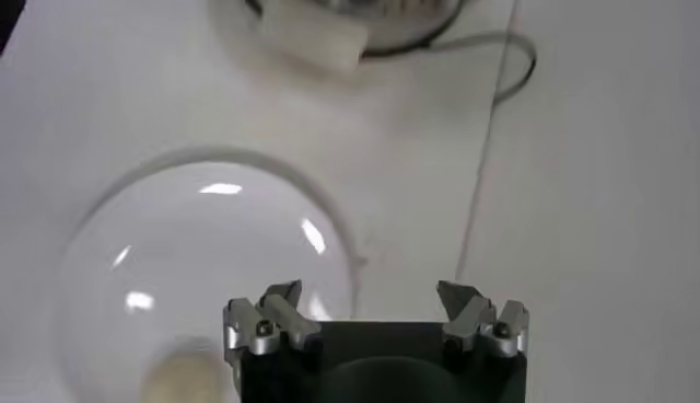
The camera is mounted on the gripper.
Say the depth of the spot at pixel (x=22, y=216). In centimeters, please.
Approximately 36.7 centimeters.
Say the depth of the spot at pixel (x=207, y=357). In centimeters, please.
Approximately 40.0 centimeters.
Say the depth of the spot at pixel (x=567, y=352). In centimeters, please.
Approximately 58.1 centimeters.
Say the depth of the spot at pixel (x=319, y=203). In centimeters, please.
Approximately 46.5 centimeters.
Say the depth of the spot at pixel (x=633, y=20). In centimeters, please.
Approximately 66.6 centimeters.
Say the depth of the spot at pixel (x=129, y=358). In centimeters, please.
Approximately 38.6 centimeters.
